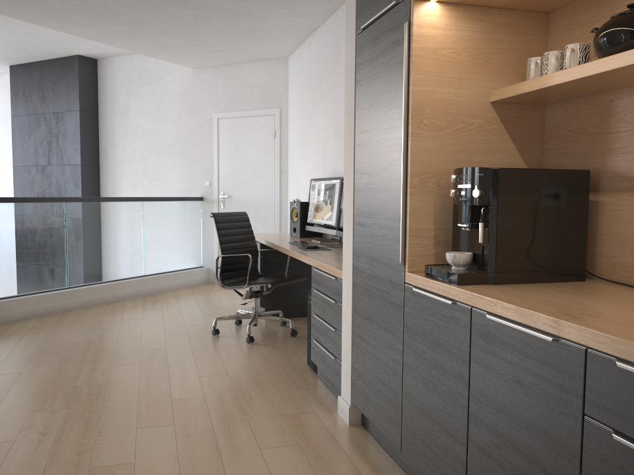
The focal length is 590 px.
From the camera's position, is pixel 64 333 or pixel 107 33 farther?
pixel 107 33

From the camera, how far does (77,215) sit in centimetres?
585

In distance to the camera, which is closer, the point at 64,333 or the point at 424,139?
the point at 424,139

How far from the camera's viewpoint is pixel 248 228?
5060 mm

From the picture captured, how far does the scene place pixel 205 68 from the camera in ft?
24.0

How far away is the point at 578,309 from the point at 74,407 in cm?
264

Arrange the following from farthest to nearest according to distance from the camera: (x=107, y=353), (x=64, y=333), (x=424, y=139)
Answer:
1. (x=64, y=333)
2. (x=107, y=353)
3. (x=424, y=139)

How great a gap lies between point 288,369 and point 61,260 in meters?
3.02

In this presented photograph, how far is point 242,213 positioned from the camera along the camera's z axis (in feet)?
16.5

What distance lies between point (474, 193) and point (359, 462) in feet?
4.21

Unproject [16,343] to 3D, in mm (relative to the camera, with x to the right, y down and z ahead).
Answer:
(-2277, 805, 4449)

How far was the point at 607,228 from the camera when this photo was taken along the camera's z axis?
6.81 ft

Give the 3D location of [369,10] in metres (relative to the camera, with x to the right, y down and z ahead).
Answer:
(0.23, -1.01, 2.62)

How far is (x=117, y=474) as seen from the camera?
7.88ft

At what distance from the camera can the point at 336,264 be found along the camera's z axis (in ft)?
11.0

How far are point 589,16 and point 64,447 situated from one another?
280cm

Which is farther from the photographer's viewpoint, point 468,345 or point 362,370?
point 362,370

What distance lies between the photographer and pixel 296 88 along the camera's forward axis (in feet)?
21.1

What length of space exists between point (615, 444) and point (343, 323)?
184 centimetres

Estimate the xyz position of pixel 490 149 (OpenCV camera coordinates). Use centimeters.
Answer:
(68, -35, 233)

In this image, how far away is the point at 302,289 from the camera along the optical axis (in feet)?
17.9

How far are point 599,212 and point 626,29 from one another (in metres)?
0.66

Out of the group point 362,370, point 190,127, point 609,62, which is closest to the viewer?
point 609,62
